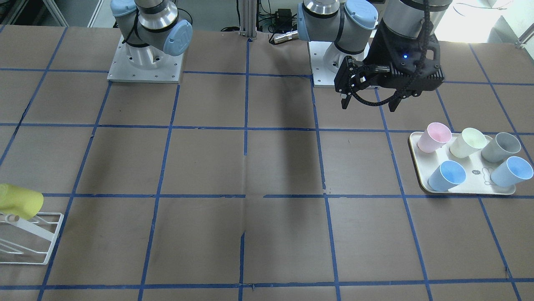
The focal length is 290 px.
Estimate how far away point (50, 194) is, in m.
0.83
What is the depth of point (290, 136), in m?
0.96
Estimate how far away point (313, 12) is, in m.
0.90
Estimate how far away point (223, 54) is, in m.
1.14
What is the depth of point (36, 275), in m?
0.72
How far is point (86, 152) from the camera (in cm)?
90.2
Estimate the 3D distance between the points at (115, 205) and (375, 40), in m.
0.78
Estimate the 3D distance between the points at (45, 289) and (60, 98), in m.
0.61
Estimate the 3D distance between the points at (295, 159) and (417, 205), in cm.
38.7
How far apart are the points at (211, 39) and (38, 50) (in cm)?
64.9
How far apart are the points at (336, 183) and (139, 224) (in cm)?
57.8
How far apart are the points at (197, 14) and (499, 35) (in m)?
2.54
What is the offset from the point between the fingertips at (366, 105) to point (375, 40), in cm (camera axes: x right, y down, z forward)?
-2.8, -7.8, -12.0
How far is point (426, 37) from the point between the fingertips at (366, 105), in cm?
16.2
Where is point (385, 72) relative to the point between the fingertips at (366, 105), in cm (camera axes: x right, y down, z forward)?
-3.3, -1.8, -16.9
